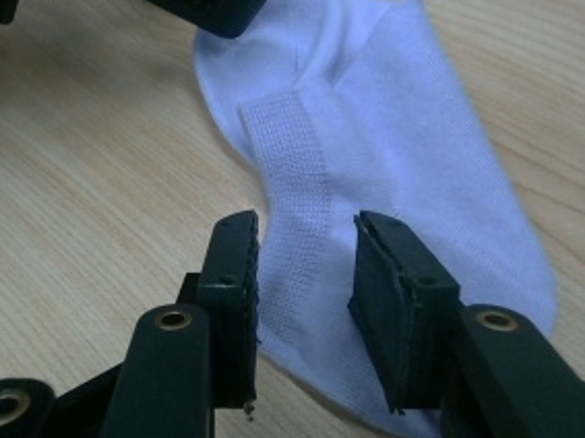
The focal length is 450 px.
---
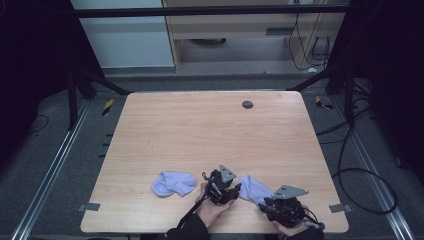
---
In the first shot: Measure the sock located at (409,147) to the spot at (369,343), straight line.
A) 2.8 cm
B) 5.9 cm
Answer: B
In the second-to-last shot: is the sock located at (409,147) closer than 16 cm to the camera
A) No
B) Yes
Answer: B
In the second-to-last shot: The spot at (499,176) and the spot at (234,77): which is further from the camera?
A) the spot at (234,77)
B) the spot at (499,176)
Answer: A
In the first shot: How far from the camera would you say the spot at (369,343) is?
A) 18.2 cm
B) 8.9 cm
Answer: B
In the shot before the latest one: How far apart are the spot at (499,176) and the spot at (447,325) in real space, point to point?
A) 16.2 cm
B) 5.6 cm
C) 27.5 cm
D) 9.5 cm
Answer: B
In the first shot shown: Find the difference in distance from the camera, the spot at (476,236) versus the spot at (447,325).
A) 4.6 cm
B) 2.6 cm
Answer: B
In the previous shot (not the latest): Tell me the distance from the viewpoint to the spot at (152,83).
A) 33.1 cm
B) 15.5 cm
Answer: B
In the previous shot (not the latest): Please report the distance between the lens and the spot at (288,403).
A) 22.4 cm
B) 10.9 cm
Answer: B
